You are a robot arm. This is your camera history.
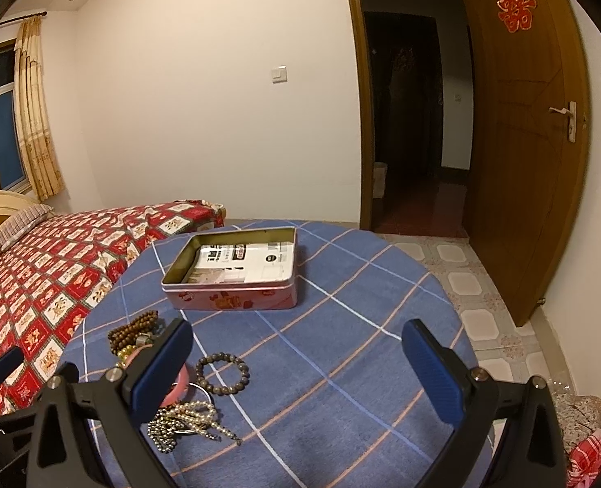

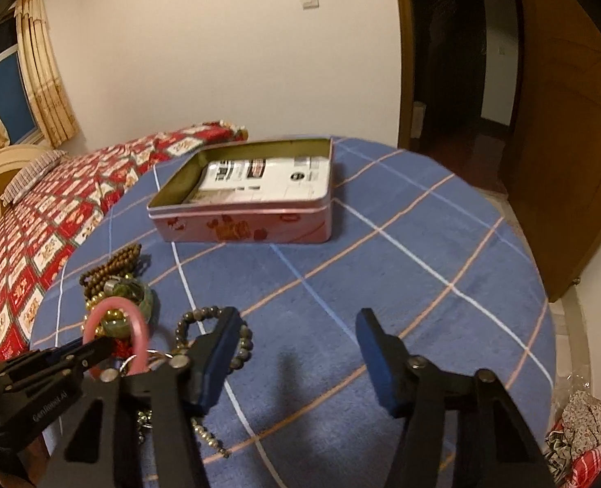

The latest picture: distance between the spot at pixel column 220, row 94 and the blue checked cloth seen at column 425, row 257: 162.2 cm.
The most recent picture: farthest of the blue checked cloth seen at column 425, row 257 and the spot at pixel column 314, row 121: The spot at pixel column 314, row 121.
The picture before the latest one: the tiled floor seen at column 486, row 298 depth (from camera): 102.0 cm.
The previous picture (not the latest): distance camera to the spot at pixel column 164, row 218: 65.2 cm.
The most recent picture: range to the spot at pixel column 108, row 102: 150.0 cm.
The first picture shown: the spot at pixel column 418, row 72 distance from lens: 216.0 cm.
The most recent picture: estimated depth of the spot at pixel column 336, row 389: 13.9 cm.
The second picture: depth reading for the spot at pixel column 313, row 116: 132.0 cm.
